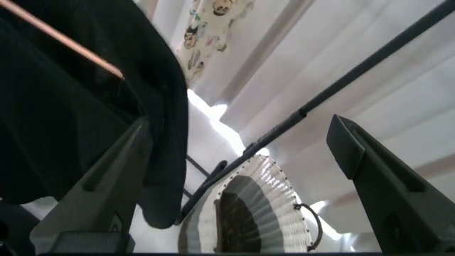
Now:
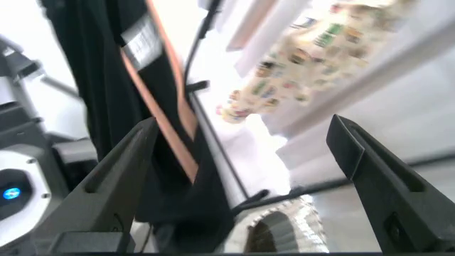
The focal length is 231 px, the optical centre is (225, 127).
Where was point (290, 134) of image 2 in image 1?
[229, 98]
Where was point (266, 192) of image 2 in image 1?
[225, 163]
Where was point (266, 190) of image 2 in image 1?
[224, 161]
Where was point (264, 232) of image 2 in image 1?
[234, 201]
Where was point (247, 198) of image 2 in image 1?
[208, 176]
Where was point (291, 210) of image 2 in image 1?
[251, 169]
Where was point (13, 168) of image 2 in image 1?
out of view
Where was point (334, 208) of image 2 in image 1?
[289, 153]
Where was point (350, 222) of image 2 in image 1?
[306, 160]
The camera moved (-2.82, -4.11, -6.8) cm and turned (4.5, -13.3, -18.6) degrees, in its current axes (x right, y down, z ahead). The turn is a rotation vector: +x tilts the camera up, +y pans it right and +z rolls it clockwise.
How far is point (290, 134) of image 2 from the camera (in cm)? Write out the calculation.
Match in image 1: (229, 98)
Lens distortion: small
Corrected for the turn = (229, 98) rotated by (-4.5, 13.3, 18.6) degrees = (289, 127)
Shift in y = 127 - 134 = -7 px, too small to triangulate
Depth by eye ≈ 128.6 cm
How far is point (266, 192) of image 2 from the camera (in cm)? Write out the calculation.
Match in image 1: (225, 163)
Lens distortion: small
Corrected for the turn = (225, 163) rotated by (-4.5, 13.3, 18.6) degrees = (264, 189)
Shift in y = 189 - 192 = -3 px, too small to triangulate
Depth by eye ≈ 129.1 cm
